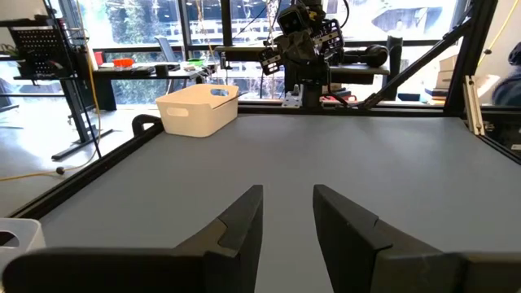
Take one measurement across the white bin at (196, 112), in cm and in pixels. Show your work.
Actual span ≈ 19.4 cm
Edge pixels: (159, 110), (237, 110)
Span in pixels = 237 − 159 = 78 px
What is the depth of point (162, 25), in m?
3.174
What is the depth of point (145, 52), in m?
3.175
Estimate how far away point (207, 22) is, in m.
3.232
